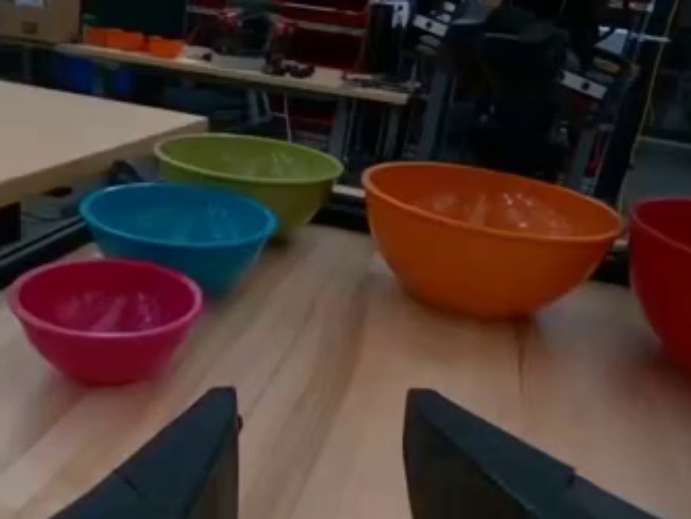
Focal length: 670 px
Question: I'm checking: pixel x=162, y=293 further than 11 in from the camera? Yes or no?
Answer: yes

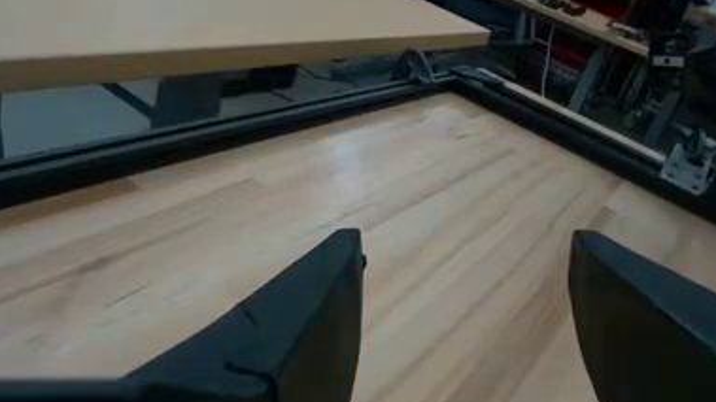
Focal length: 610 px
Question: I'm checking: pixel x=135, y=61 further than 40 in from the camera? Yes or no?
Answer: no

